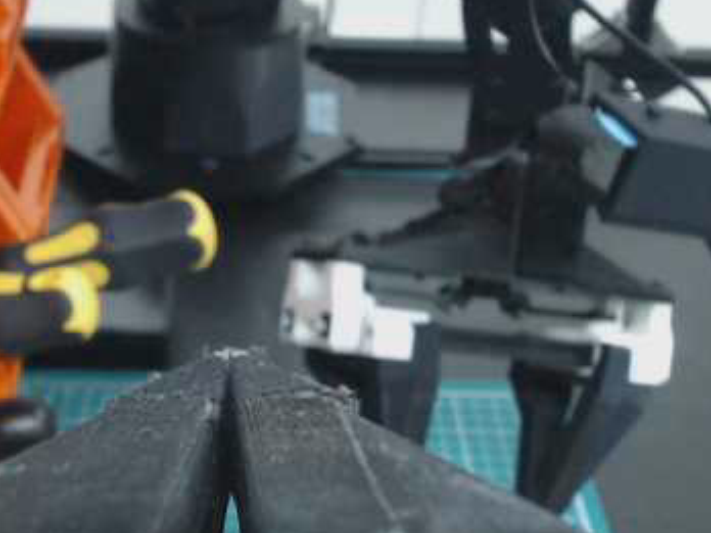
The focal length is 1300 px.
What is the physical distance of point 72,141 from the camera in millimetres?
761

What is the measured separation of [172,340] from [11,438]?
0.259m

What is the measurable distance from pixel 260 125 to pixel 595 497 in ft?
0.997

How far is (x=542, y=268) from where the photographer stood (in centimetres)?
43.2

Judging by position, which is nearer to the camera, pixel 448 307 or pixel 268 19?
pixel 448 307

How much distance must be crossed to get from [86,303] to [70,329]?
0.011 metres

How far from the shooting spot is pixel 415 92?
2.950 feet

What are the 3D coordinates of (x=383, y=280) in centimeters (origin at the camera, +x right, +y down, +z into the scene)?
(0.9, 0.5, 41.7)

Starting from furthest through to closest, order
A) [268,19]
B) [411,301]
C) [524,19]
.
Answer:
[268,19] → [524,19] → [411,301]

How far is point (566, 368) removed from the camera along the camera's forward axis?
1.430 feet

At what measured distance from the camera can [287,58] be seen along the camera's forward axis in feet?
2.463

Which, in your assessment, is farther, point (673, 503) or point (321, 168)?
point (321, 168)

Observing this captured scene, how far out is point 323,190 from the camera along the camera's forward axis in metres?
0.779

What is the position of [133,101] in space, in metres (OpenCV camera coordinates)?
(-0.129, -0.097, 0.757)

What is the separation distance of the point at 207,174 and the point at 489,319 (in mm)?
355

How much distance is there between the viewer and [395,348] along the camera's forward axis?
0.408 m

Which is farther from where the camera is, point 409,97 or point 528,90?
point 409,97

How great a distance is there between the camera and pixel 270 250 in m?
0.720

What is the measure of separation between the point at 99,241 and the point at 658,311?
0.622 ft

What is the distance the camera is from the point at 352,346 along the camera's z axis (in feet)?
1.337

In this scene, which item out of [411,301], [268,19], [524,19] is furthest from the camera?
[268,19]

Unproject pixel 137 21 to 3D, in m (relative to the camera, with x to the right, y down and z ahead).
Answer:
(-0.123, -0.139, 0.734)

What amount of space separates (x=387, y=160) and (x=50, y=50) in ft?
0.827
